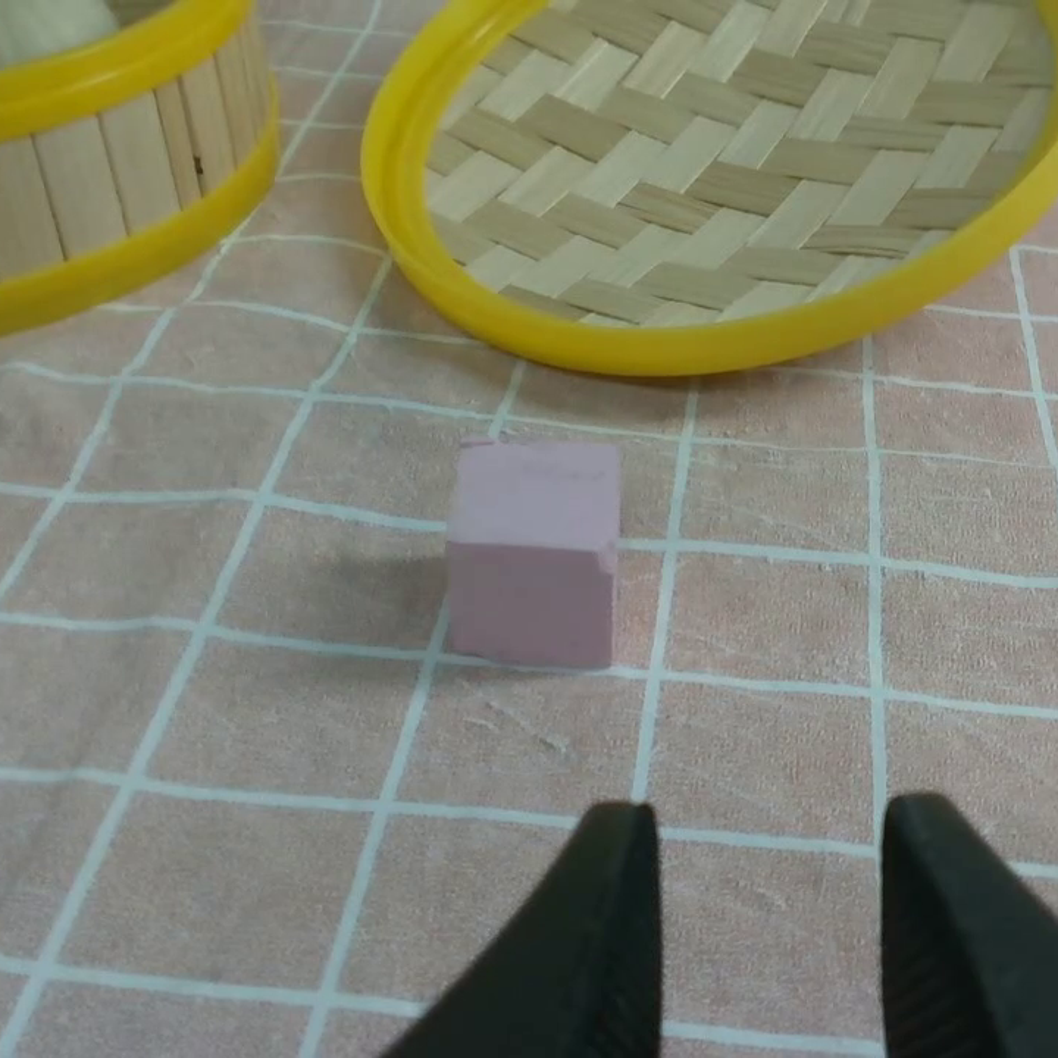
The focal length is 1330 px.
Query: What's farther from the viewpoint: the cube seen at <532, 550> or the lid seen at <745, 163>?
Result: lid
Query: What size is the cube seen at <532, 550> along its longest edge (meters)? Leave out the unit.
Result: 0.047
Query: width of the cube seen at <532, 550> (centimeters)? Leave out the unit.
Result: 3.4
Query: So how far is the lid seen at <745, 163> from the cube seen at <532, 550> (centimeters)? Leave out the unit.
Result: 19.7
